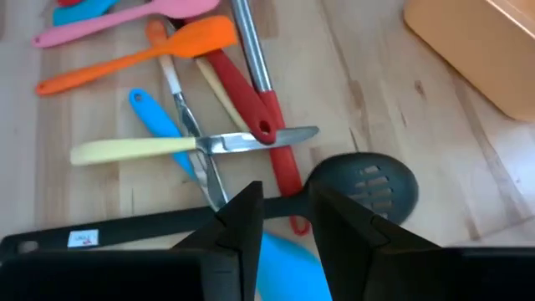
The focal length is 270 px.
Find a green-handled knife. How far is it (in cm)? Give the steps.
Position in the image: (104, 150)
Endpoints: (70, 154), (315, 134)
Size in pixels = √((315 − 70)² + (154 − 134)²) = 246 px
True size ≈ 21.6 cm
Depth = focal length × true size ÷ size in pixels = 270 × 21.6 ÷ 246 = 23.7 cm
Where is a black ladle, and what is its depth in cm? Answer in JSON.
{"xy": [369, 176], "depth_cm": 21.5}
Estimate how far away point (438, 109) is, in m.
0.27
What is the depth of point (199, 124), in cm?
26.4
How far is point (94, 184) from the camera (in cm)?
24.5
